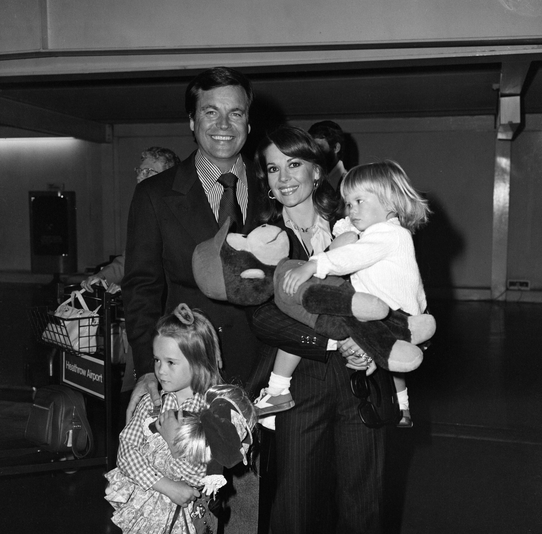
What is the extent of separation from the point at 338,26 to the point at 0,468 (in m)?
3.36

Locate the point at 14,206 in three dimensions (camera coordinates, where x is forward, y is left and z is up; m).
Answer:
(8.52, 3.86, 0.90)

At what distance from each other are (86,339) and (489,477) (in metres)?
2.46

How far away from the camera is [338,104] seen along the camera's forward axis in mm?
8234

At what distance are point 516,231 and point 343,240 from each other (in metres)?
8.50

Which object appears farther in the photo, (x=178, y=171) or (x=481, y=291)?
(x=481, y=291)

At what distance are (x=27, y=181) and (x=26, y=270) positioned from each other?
1486 millimetres

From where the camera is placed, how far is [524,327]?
7.12 meters

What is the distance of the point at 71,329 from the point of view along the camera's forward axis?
3.25 metres

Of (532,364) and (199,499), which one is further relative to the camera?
(532,364)

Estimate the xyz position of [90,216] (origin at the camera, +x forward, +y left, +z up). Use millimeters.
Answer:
(10148, 3237, 912)

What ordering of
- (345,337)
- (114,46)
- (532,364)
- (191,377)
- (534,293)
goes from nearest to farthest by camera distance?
(345,337) → (191,377) → (114,46) → (532,364) → (534,293)

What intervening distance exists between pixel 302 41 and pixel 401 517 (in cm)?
296

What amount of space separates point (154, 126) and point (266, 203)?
882 cm

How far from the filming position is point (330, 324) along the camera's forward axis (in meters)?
1.44

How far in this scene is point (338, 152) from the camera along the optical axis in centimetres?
364

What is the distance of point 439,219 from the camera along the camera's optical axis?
30.3ft

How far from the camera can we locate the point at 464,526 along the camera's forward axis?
280 cm

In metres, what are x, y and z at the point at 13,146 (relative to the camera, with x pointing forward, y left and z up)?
(7.61, 3.46, 1.62)

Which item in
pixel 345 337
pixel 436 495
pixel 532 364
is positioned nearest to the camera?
pixel 345 337

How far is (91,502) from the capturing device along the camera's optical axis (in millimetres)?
3004

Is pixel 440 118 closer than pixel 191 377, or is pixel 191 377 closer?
pixel 191 377

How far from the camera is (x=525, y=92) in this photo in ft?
22.6
